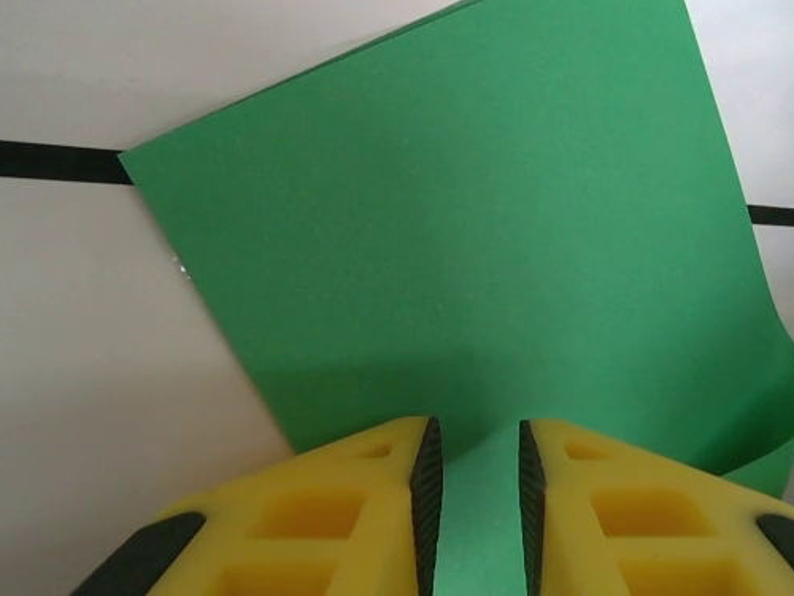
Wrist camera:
**Question:** How far must you still advance to be level with the green sheet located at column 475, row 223? A rough figure will do.
**Answer:** 2 cm

**Question:** In this wrist-cam shot, should you move up or down to point straight at the green sheet?
**Answer:** up

